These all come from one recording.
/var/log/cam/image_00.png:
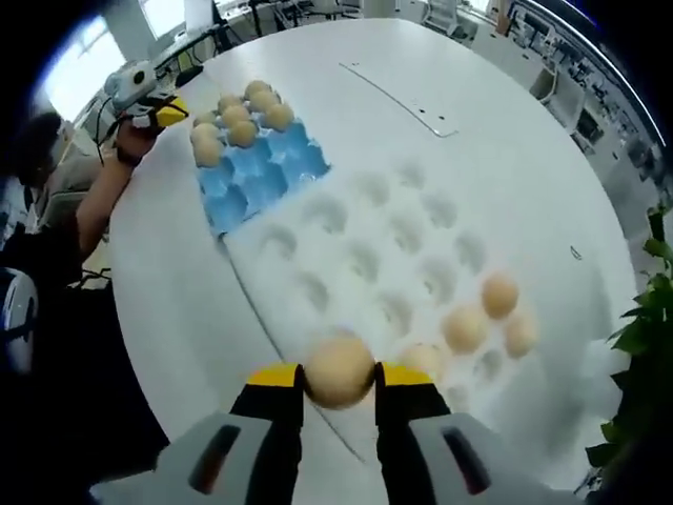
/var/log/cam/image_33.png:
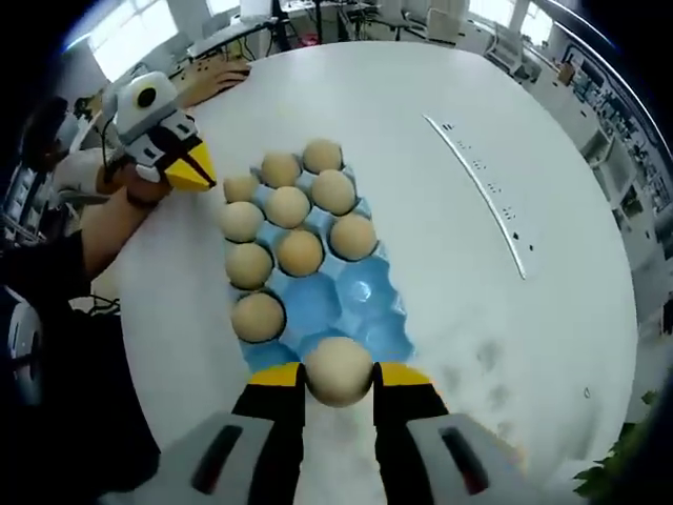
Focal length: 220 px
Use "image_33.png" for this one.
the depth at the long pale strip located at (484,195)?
25.1 cm
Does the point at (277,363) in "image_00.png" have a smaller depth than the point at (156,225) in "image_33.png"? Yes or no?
Yes
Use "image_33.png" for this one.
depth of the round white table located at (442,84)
34.4 cm
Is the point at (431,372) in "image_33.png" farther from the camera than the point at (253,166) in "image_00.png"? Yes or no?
No
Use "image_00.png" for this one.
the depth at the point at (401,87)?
30.6 cm
